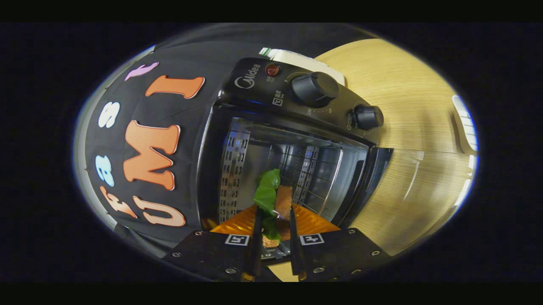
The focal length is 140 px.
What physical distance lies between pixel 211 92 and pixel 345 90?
55.8cm

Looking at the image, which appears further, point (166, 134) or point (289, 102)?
point (166, 134)

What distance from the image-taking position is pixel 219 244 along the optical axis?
0.197 feet

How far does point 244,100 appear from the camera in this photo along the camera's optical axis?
9.5 cm

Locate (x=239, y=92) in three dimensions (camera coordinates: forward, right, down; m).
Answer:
(0.091, -0.027, -0.057)

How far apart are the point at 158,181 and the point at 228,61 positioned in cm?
72.8

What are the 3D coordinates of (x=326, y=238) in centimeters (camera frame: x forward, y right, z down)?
(6.6, 3.1, 5.5)

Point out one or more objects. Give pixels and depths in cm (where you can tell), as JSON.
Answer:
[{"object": "light wooden table", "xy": [407, 97]}, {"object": "white box", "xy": [297, 56], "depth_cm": 18.3}, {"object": "food", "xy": [271, 198]}, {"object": "black toaster oven", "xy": [297, 97], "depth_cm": 11.1}]

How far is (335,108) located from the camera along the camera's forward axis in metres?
0.129

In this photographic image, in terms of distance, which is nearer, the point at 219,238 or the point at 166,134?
the point at 219,238

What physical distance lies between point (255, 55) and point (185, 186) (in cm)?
80.8

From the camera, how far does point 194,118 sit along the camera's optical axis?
0.493 metres

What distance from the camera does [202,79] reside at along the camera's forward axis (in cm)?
45.8

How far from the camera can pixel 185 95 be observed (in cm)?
44.9

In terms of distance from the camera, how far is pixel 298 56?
18.4 centimetres

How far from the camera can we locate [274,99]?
0.339 feet
